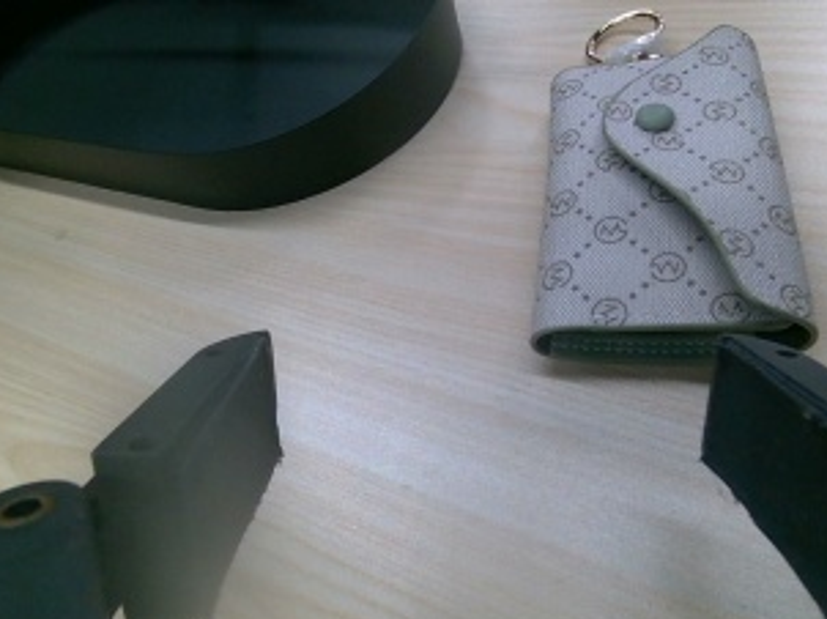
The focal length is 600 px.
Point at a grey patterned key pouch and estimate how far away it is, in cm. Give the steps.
Pixel: (669, 261)
Edges: (545, 211), (785, 184)
Span in pixels = sqrt((785 - 545)^2 + (211 - 184)^2) = 242 px
Real span ≈ 6.0 cm
Depth = focal length * real span / span in pixels = 600 * 6.0 / 242 = 14.9 cm
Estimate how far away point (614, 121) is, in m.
0.166
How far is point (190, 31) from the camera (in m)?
0.312
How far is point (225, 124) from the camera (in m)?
0.258
